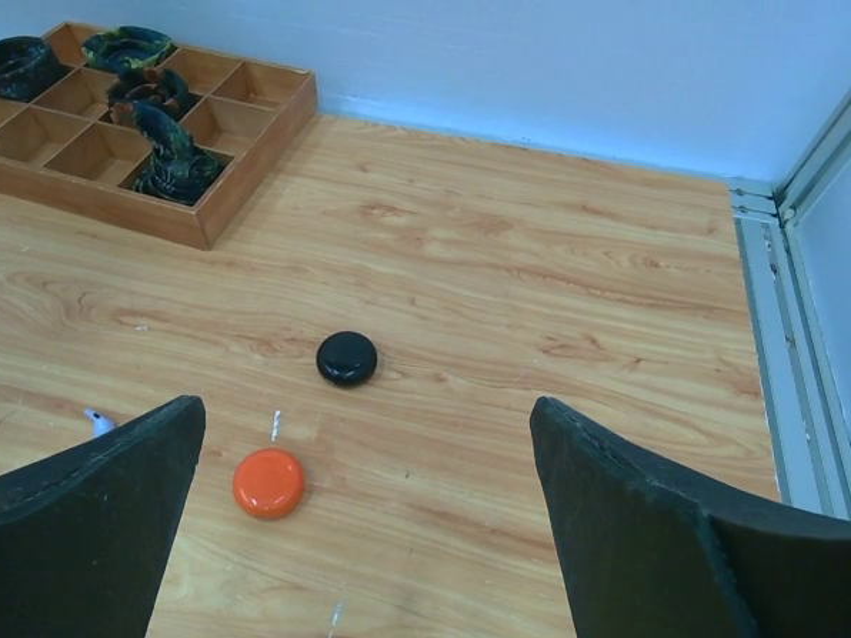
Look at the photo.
Q1. The orange case located at (269, 483): still ahead of the fingertips after they advance 6cm in the direction they face?
A1. yes

Q2. Give me the side offset to the orange case located at (269, 483), measured from the fingertips. Round it. Use a full sentence.
A2. Taken left-right from the claw, the orange case located at (269, 483) is located 8cm to the left.

Q3. Robot, how far are your fingertips from the black case located at (347, 357)? Round it. Use a full sentence.
A3. The black case located at (347, 357) sits 30cm from the gripper's fingertips.

